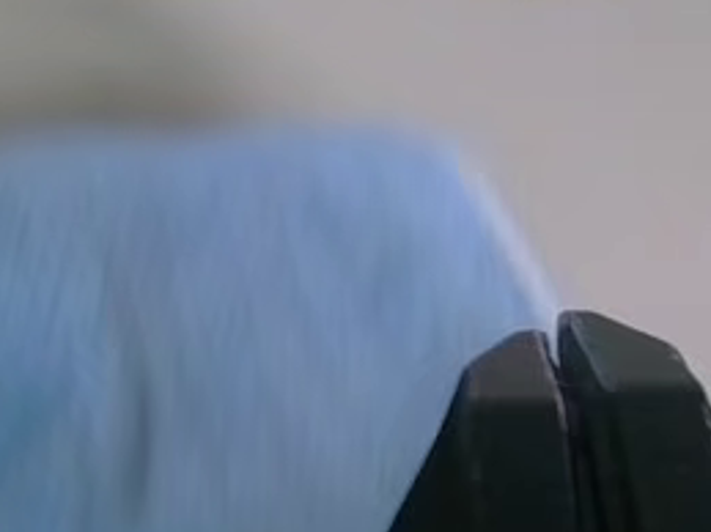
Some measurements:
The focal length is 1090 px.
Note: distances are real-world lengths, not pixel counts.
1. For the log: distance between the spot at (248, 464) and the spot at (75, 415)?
I get 3.0 centimeters.
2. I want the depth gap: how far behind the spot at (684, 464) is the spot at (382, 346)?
My estimate is 13.5 centimeters.
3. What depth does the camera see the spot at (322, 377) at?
The depth is 19.6 centimeters.
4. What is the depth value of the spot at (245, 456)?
Its depth is about 18.1 centimeters.
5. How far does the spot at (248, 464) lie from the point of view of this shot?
Maybe 18.0 centimeters.
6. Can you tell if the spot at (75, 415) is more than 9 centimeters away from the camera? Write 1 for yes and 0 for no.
1
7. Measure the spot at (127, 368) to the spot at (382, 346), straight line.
Estimated: 4.6 centimeters.
